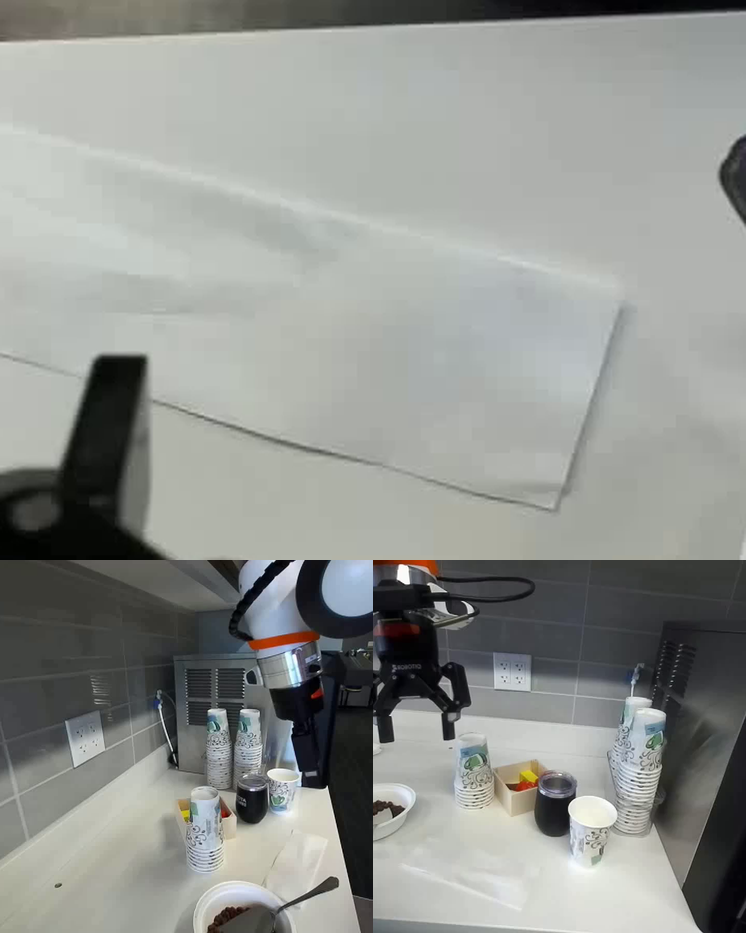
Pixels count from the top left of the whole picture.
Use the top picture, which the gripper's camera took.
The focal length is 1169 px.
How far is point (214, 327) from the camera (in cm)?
40.8
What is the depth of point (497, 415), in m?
0.394
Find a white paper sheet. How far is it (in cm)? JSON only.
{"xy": [295, 314], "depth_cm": 40.3}
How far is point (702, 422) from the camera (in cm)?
38.5
